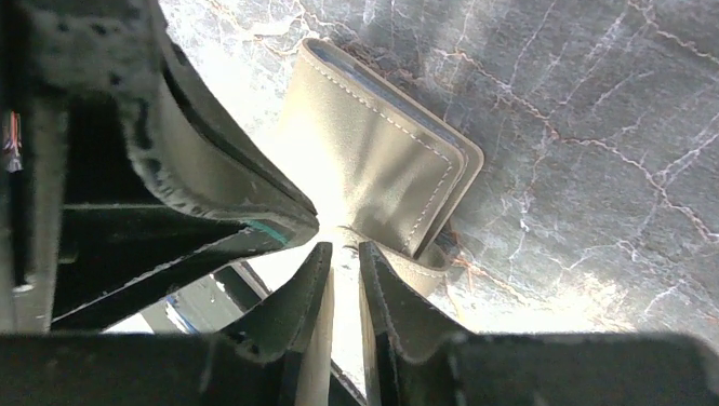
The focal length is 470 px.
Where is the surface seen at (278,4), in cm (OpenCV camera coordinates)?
(-3.2, -7.9, 18.4)

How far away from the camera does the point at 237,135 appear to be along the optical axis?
10.5 cm

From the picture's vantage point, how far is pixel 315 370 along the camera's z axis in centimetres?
7.1

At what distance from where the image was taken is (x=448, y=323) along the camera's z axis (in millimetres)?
84

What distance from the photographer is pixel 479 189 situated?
0.509ft

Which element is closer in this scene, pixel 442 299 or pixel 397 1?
pixel 397 1

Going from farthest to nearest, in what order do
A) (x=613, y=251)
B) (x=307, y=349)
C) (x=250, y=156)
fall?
(x=613, y=251) → (x=250, y=156) → (x=307, y=349)

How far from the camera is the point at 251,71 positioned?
8.09 inches

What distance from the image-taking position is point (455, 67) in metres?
0.147

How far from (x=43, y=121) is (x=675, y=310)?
0.150 m

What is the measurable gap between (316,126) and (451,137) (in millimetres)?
49

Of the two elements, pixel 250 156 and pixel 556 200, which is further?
pixel 556 200

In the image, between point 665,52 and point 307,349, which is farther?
point 665,52

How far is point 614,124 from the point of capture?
0.125 meters

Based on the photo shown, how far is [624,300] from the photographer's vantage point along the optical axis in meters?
0.138

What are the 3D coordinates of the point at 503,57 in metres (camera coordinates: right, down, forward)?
(0.042, -0.043, 0.137)

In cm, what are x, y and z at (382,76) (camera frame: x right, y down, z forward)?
(0.8, -4.5, 16.4)

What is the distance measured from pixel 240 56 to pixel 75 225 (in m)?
0.136

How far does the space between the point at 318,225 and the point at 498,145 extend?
0.062 metres

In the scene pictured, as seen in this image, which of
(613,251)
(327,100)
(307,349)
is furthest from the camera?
(327,100)

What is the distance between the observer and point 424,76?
6.08 inches

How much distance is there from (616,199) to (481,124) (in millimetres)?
44

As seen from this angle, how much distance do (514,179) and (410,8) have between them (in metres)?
0.064
